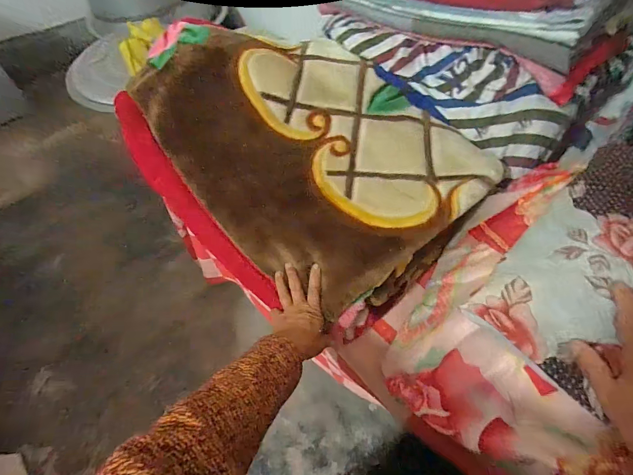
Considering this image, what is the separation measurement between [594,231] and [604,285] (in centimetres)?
5.9

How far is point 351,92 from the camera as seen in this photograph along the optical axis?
674mm

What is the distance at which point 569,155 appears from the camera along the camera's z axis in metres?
0.721

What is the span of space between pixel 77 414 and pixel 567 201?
4.179ft

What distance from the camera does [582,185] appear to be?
0.406 meters

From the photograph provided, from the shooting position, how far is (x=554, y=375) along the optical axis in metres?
0.327

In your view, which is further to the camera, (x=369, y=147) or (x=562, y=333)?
(x=369, y=147)

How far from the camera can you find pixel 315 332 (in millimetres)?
502

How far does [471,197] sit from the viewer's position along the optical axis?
56.0 centimetres

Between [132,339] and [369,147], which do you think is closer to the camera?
[369,147]

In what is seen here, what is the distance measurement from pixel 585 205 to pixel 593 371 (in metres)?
0.182

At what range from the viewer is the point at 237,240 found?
56.8 cm

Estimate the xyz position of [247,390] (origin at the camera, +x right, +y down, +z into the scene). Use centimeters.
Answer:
(-7.4, 16.6, 36.8)

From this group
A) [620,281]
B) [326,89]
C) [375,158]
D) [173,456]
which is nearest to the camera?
[173,456]

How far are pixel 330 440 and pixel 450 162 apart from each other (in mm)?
763

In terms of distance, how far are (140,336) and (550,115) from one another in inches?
48.66

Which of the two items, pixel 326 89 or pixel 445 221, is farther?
pixel 326 89

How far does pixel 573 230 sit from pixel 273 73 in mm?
565

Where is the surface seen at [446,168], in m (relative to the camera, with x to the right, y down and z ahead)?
(0.226, -0.120, 0.591)

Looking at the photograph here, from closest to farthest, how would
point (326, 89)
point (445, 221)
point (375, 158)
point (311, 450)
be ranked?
1. point (445, 221)
2. point (375, 158)
3. point (326, 89)
4. point (311, 450)

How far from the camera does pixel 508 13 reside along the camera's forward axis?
1.842 ft

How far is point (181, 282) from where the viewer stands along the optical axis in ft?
3.908

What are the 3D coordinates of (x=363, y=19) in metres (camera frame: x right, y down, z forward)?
(0.099, -0.456, 0.712)
